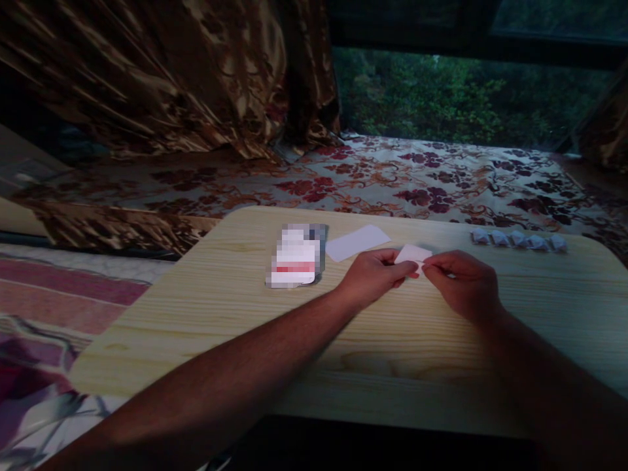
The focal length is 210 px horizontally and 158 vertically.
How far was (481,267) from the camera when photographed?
0.645 ft

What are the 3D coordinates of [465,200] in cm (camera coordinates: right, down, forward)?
(57.0, -18.4, 67.1)

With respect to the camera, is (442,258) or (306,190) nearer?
(442,258)

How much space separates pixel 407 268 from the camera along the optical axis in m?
0.246

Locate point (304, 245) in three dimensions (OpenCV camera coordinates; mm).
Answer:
(-15, 24, 405)

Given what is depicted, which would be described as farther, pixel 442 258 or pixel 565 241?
pixel 565 241

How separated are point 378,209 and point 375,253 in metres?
0.478

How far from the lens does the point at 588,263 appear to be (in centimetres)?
24.7

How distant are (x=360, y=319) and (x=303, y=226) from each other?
0.229 metres

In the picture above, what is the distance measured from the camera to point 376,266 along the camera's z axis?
0.821 ft

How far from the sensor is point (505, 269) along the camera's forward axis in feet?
0.909

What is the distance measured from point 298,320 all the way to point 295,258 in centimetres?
17.8

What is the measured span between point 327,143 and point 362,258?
3.473 ft

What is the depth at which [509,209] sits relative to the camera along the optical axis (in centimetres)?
58.7

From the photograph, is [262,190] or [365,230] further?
[262,190]

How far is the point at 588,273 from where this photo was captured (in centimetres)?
23.5

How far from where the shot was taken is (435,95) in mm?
2642

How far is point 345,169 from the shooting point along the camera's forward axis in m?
0.954

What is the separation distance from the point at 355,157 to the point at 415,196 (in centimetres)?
46.9

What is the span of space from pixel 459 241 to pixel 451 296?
0.196 metres

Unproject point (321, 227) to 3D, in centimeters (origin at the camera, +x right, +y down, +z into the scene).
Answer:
(1.4, -2.0, 40.0)

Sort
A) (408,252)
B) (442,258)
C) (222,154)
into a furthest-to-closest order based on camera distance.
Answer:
(222,154)
(408,252)
(442,258)

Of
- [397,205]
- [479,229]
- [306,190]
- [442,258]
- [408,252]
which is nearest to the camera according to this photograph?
[442,258]
